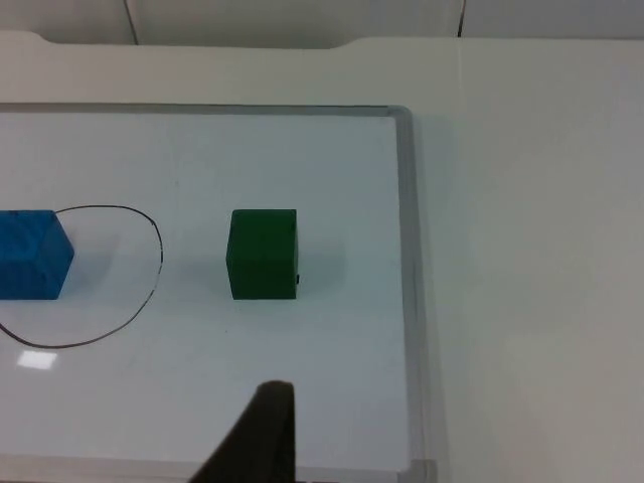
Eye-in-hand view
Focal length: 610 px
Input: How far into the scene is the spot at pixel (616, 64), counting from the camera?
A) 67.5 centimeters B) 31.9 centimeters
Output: A
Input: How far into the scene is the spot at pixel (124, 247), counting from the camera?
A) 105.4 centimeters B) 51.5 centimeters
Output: B
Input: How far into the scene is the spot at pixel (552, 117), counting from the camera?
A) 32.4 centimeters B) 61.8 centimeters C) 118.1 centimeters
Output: B
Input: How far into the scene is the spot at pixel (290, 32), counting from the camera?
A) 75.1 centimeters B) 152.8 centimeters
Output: A
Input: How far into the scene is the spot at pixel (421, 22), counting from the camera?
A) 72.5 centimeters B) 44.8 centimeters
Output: A
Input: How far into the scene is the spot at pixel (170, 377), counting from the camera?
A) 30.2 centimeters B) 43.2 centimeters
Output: B
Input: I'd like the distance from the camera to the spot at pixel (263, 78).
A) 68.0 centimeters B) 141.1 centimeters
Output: A
